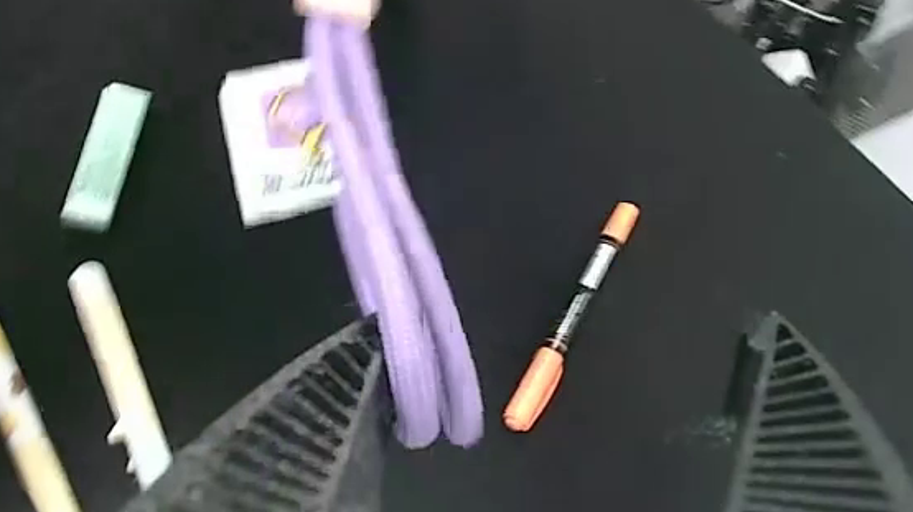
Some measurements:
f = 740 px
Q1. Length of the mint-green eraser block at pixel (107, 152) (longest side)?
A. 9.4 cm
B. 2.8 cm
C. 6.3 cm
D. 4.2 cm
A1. C. 6.3 cm

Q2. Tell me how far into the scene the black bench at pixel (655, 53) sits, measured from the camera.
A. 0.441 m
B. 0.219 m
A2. A. 0.441 m

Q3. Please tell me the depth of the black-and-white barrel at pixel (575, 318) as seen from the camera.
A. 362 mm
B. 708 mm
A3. A. 362 mm

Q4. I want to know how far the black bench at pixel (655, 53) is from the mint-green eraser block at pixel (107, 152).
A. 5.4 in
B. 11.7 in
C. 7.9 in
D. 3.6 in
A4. B. 11.7 in

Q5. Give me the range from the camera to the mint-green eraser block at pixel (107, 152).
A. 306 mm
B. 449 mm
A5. A. 306 mm

